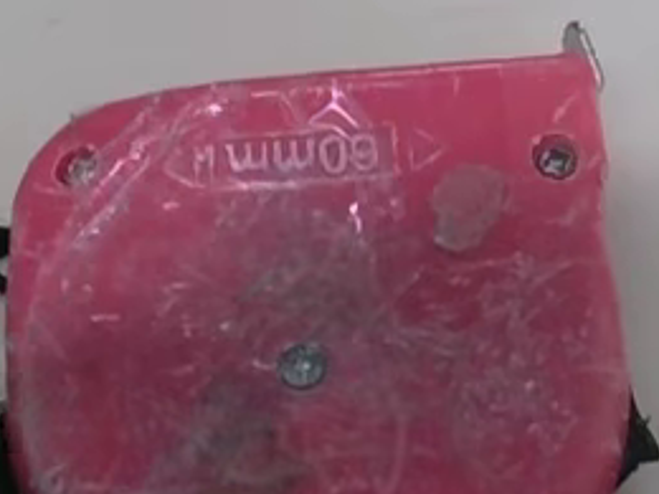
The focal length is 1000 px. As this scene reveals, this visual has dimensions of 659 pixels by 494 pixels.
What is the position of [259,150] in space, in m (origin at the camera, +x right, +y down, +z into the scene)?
(-0.007, -0.009, 0.094)

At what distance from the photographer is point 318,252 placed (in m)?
0.092

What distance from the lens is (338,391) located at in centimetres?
8.8

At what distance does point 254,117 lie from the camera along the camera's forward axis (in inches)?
3.73

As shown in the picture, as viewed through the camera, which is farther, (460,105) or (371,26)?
(371,26)

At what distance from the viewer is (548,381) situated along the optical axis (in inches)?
3.46

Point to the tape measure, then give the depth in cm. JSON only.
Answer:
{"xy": [318, 361], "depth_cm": 8.9}

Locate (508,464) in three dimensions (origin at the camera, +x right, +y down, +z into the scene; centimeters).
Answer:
(1.5, 1.9, 8.6)

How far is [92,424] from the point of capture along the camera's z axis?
88 millimetres

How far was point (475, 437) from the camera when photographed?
0.284 feet

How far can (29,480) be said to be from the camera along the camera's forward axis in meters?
0.088

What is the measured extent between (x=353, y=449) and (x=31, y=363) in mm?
31

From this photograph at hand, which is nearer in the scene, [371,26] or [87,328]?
[87,328]

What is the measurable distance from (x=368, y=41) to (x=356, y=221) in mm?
32

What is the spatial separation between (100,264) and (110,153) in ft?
0.036

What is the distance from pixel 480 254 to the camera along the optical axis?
0.300ft

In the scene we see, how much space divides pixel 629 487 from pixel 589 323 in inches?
0.87
